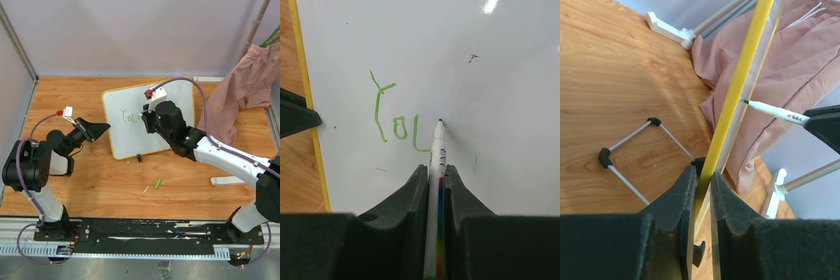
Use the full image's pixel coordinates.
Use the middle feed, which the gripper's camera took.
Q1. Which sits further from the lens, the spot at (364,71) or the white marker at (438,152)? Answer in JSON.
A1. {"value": "spot at (364,71)"}

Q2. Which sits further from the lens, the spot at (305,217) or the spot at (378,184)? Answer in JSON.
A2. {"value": "spot at (378,184)"}

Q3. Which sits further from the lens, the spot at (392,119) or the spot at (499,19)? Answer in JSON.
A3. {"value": "spot at (392,119)"}

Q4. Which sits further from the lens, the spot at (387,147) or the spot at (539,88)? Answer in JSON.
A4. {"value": "spot at (387,147)"}

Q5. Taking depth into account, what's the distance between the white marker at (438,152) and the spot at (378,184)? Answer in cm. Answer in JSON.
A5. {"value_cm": 11.4}

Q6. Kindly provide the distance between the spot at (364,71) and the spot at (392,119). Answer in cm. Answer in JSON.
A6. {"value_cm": 4.2}

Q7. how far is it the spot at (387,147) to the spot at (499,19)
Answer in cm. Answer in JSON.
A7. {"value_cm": 13.6}

